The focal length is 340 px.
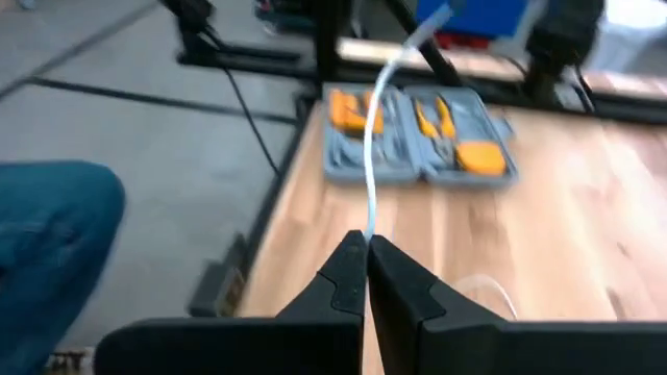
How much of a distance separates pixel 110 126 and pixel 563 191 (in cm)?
185.8

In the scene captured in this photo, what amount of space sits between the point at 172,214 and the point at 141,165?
34.0cm

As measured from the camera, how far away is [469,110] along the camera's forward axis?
535mm

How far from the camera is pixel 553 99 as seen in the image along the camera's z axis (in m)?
0.549

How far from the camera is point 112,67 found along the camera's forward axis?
1.998 meters

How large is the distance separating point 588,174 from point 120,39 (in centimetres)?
271.5

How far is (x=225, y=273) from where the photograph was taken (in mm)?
283

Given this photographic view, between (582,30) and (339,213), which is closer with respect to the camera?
(339,213)

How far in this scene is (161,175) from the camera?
1432mm

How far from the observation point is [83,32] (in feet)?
7.480

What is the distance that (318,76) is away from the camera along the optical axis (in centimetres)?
57.8

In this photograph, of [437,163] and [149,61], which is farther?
[149,61]

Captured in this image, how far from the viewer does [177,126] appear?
165.2 centimetres

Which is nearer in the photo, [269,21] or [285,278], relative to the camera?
[285,278]

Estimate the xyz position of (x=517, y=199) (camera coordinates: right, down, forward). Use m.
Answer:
(0.232, 0.013, 0.426)

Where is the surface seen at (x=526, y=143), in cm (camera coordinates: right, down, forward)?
(28.9, -6.9, 50.5)

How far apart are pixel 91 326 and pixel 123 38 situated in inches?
79.62

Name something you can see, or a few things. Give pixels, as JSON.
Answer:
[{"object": "white cord", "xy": [367, 231]}]
